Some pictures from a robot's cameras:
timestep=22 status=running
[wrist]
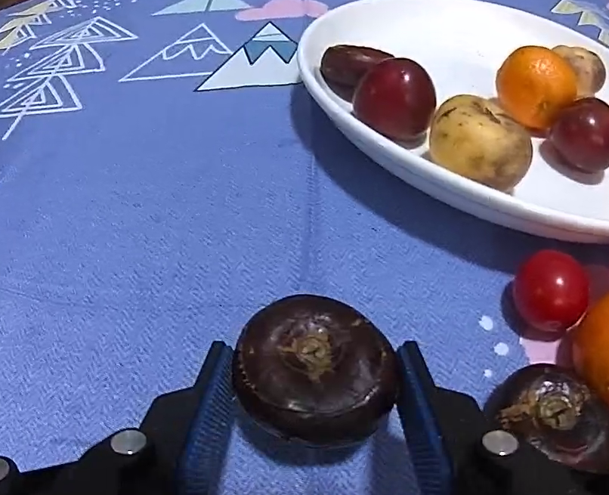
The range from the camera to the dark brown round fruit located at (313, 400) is 10.4 cm.
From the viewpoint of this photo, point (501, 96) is 23.1 cm away.
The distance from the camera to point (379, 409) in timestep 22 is 10.4 cm.
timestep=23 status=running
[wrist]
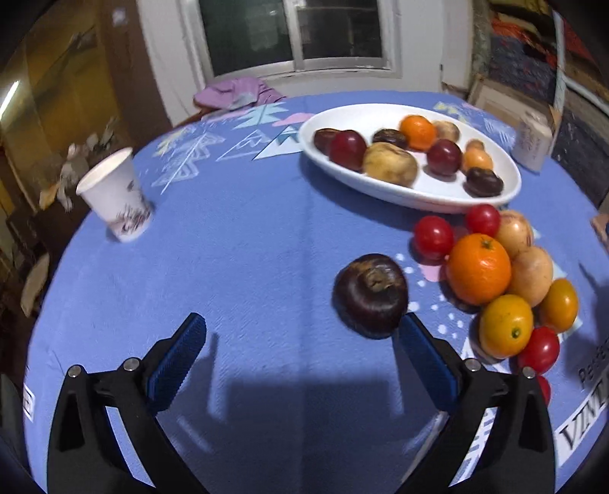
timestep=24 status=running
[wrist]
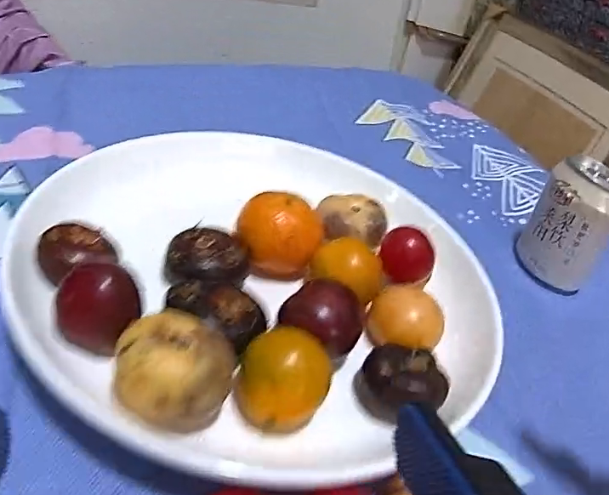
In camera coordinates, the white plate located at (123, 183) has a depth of 30.4 cm.
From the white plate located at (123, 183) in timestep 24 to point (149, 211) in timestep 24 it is 2.4 cm.
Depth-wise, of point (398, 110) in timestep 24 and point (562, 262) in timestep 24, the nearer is point (562, 262) in timestep 24.
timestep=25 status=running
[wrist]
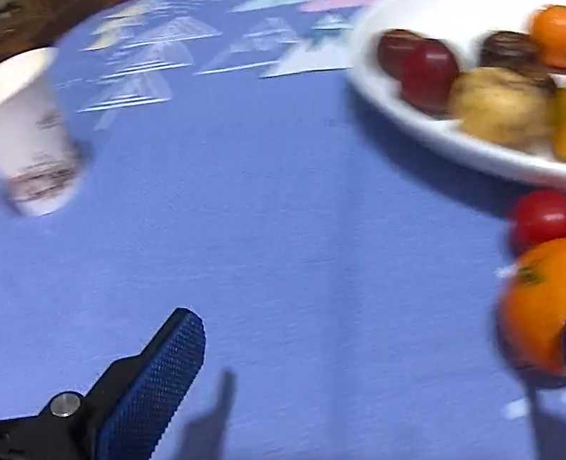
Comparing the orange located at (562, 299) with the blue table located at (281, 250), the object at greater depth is the blue table.
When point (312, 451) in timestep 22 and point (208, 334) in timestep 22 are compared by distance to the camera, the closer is point (312, 451) in timestep 22.
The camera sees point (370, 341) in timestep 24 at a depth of 26.4 cm.
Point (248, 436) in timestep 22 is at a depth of 13.4 cm.
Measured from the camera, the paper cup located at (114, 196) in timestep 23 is 16.7 cm away.
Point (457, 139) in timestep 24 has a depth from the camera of 53.9 cm.
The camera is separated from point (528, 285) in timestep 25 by 11.7 cm.
